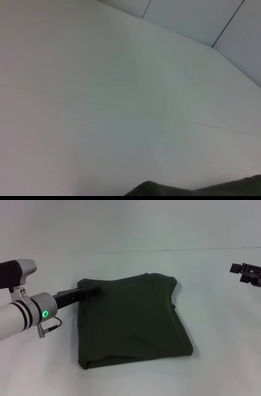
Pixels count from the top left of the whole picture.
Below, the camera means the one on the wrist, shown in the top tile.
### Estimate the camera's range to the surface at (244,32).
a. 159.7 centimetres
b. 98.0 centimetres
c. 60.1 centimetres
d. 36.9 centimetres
b

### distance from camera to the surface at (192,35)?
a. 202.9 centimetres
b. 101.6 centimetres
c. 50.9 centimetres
b

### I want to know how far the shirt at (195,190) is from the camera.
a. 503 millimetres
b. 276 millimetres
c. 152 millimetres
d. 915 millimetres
b

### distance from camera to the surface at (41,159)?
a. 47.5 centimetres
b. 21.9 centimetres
b

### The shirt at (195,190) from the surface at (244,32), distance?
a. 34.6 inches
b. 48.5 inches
a

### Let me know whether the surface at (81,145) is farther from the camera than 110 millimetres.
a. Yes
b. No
a

